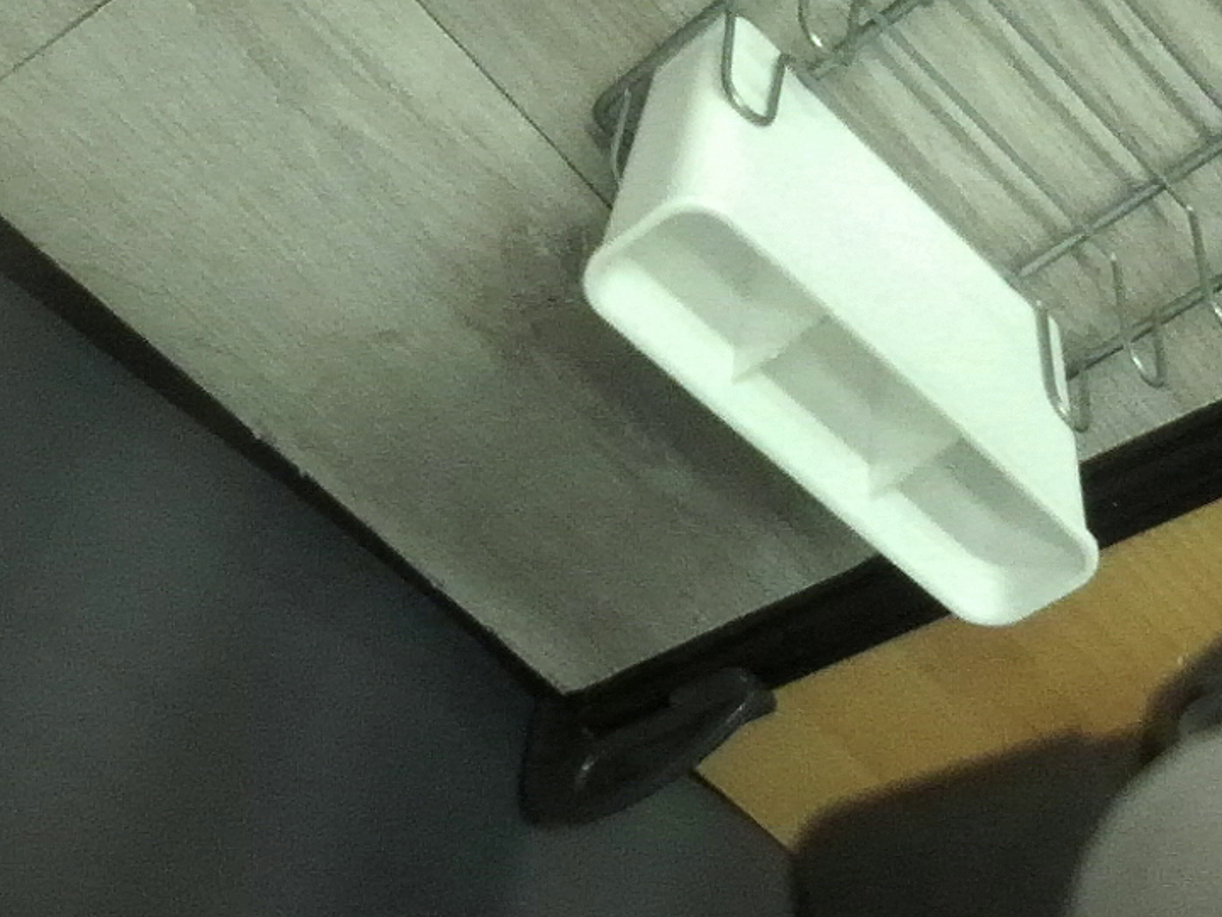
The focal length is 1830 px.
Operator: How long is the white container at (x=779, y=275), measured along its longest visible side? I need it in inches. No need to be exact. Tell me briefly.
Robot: Maybe 6 in.
